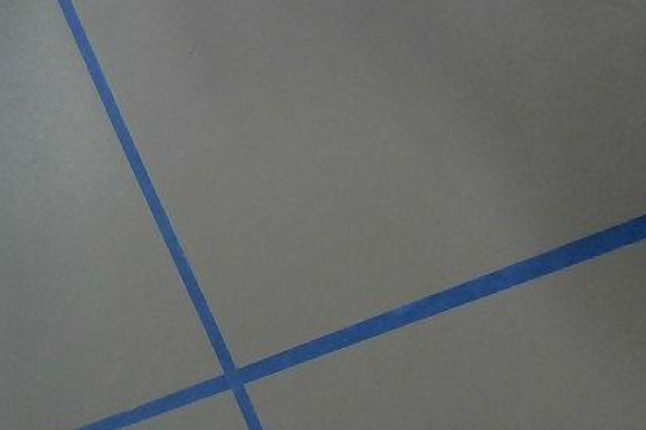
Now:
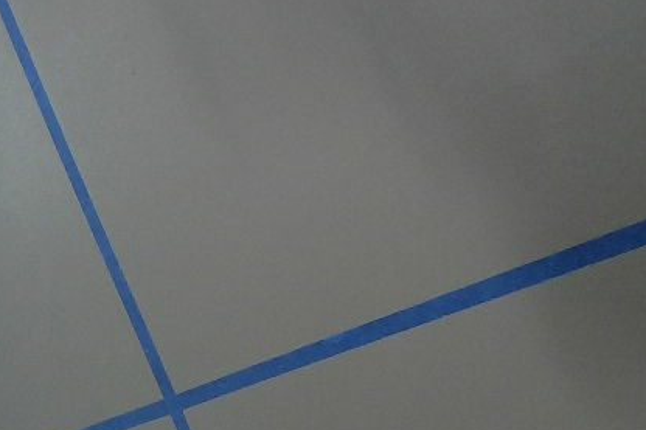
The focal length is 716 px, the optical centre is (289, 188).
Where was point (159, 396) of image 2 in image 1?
[220, 371]
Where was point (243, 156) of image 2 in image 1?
[305, 131]
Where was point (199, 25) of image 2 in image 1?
[260, 2]
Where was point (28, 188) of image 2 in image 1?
[85, 168]
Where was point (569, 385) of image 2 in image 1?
[642, 352]
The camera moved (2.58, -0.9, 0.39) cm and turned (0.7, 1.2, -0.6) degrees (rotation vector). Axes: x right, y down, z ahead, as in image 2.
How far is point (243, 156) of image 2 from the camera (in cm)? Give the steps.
Match in image 1: (305, 131)
Lens distortion: small
Without the rotation = (305, 131) rotated by (-0.7, -1.2, 0.6) degrees = (291, 140)
Parallax in x = 291 − 243 = 48 px
Pixels from centre = 291 − 289 = 2 px
Depth = (focal length × move right − pixels from centre × move ahead) ÷ parallax = (716 × 2.58 − 2 × 0.39) ÷ 48 = (1847.28 − 0.78) ÷ 48 = 1846.5 ÷ 48 = 38.5 cm
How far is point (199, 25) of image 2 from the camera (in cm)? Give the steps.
Match in image 1: (260, 2)
Lens distortion: small
Without the rotation = (260, 2) rotated by (-0.7, -1.2, 0.6) degrees = (247, 11)
Parallax in x = 247 − 199 = 48 px
Pixels from centre = 247 − 289 = -42 px
Depth = (focal length × move right − pixels from centre × move ahead) ÷ parallax = (716 × 2.58 − (-42) × 0.39) ÷ 48 = (1847.28 − (-16.38)) ÷ 48 = 1863.66 ÷ 48 = 38.8 cm
